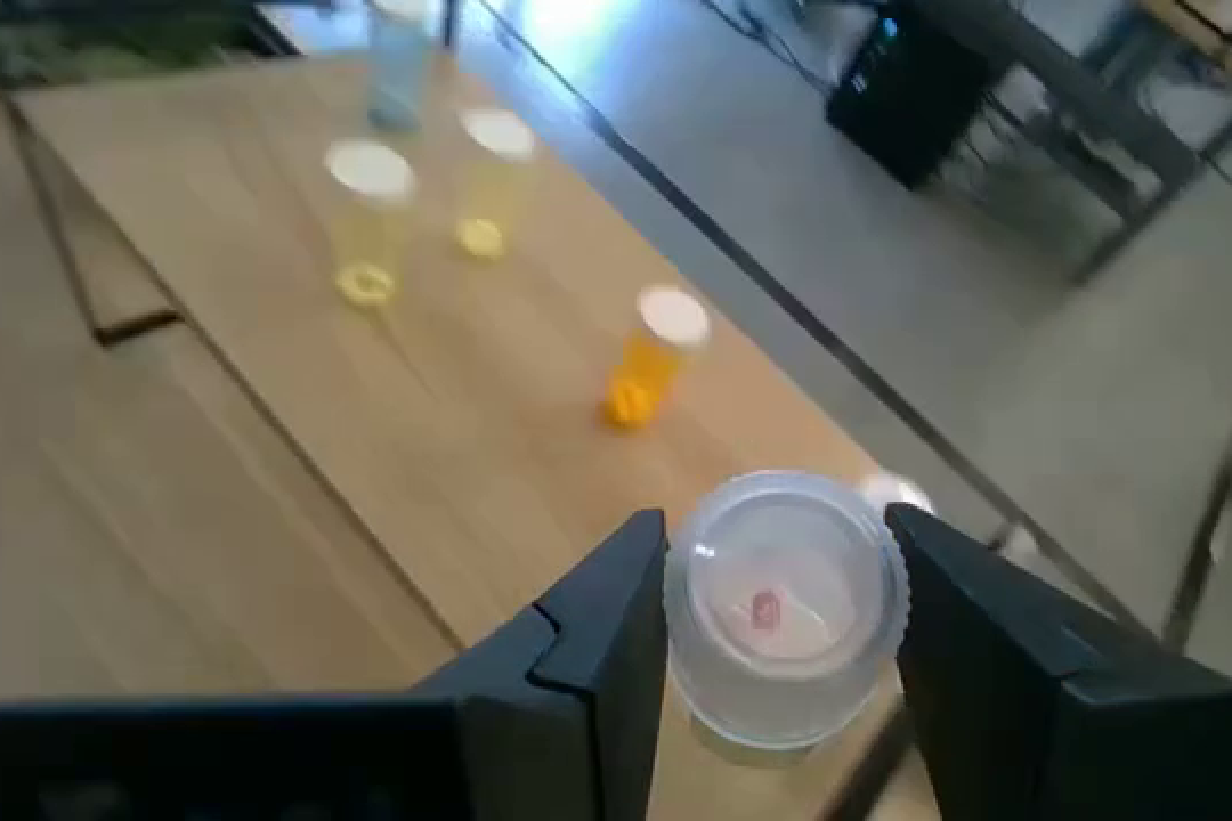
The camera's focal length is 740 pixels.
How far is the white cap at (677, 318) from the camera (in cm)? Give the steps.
Actual size: about 2.9 cm
Endpoints: (637, 298), (708, 334)
Size in pixels = sqrt((708 - 637)^2 + (334 - 298)^2) = 80 px
Distance from the camera = focal length * actual size / size in pixels = 740 * 2.9 / 80 = 26.8 cm
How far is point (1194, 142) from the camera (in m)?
2.59
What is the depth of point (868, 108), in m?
2.74
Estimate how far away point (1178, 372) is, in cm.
268.6
